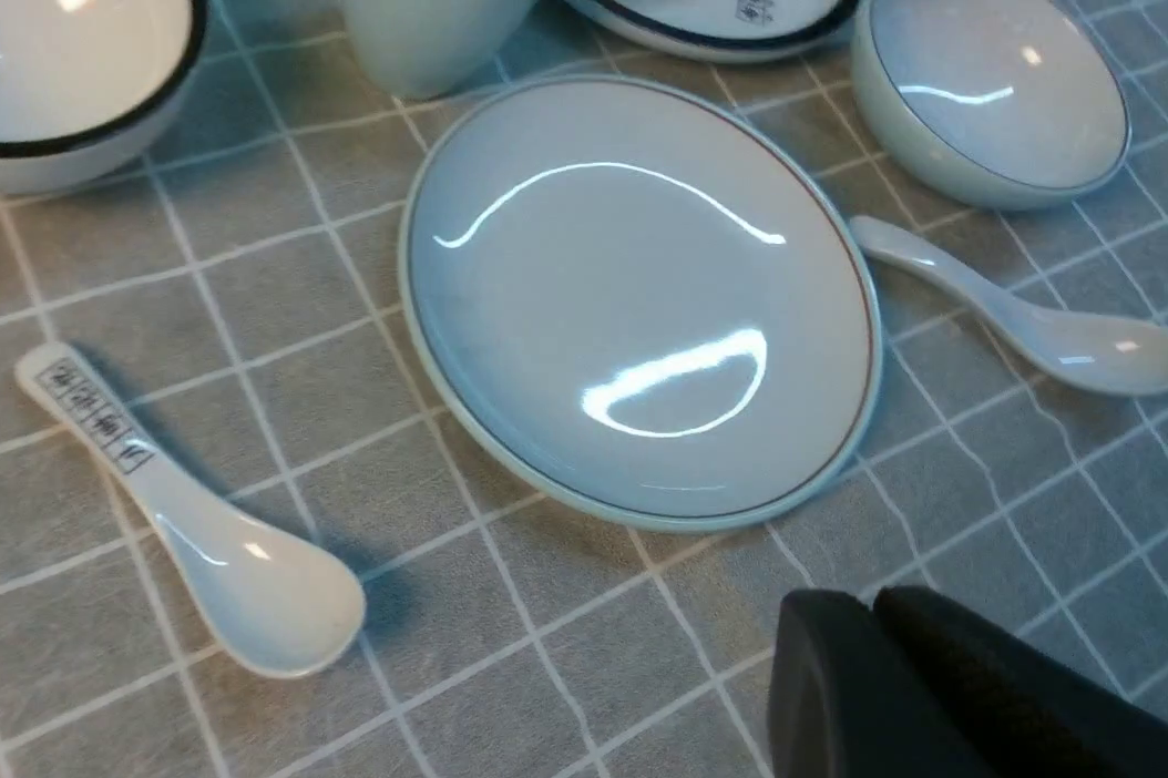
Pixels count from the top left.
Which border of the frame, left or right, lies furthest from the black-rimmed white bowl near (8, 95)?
Right.
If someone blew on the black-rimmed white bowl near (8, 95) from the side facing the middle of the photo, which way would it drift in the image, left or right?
Left.
